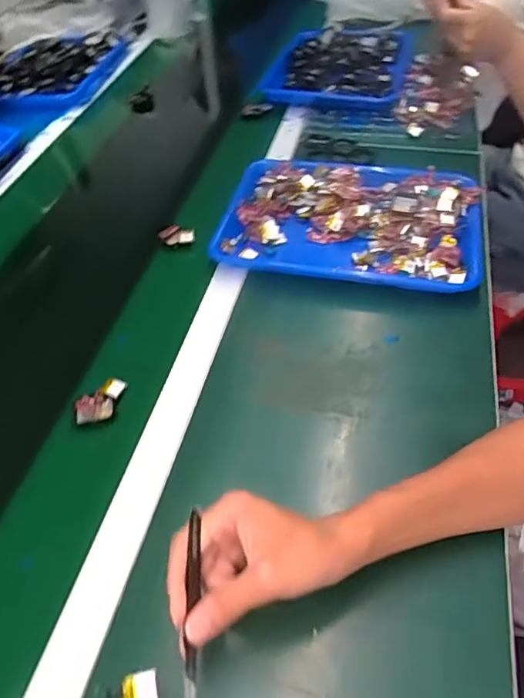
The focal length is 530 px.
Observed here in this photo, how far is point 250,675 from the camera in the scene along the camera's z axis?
15.13 inches

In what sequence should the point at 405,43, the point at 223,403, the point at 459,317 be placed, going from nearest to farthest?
the point at 223,403 < the point at 459,317 < the point at 405,43

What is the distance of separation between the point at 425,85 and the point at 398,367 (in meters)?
0.65

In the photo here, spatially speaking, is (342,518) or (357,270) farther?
(357,270)

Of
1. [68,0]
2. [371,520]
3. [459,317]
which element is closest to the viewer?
[371,520]

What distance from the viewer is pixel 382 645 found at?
0.39 meters

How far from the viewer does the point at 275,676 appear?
0.39 m

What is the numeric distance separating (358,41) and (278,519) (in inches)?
41.47

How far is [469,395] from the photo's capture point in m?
0.55

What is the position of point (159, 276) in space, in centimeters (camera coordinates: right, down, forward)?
(-13.6, -9.5, 70.6)

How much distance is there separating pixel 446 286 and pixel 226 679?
456mm

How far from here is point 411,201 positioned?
28.91 inches

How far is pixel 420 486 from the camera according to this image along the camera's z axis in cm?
40.9

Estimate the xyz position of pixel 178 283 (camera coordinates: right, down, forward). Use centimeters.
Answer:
(-11.0, -8.7, 70.5)

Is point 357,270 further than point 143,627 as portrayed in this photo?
Yes

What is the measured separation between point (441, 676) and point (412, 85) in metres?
0.93

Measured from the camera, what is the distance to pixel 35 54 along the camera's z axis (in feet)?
3.77

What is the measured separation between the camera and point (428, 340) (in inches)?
23.03

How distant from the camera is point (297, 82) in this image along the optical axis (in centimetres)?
99.6

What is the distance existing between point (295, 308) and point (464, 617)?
0.37 m

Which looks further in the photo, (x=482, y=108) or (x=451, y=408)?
(x=482, y=108)

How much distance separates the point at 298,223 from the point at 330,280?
11.7 cm

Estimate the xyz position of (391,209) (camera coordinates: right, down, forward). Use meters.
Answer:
(0.176, -0.189, 0.725)
